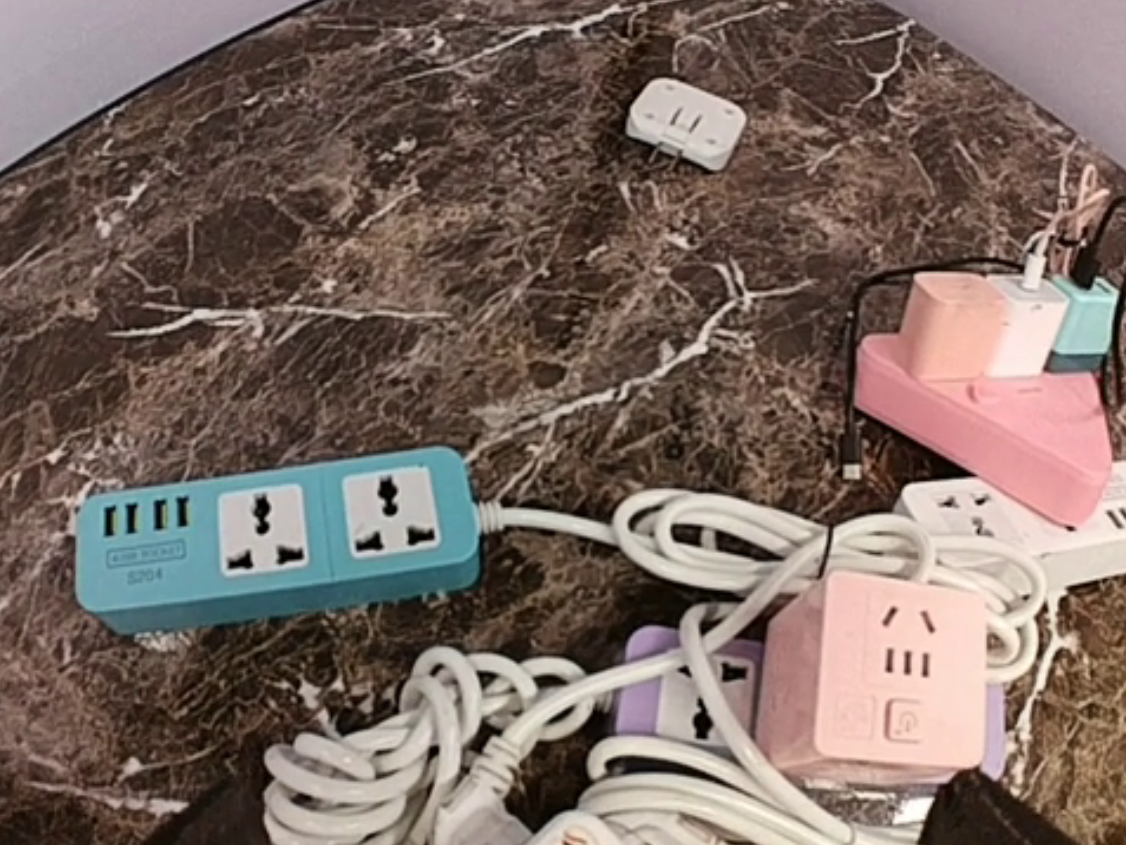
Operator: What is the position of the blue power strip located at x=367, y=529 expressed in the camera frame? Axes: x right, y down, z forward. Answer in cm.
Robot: [-8.2, 4.6, 28.8]
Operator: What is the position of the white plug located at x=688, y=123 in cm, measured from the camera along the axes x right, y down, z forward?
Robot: [5.7, -16.5, 45.7]
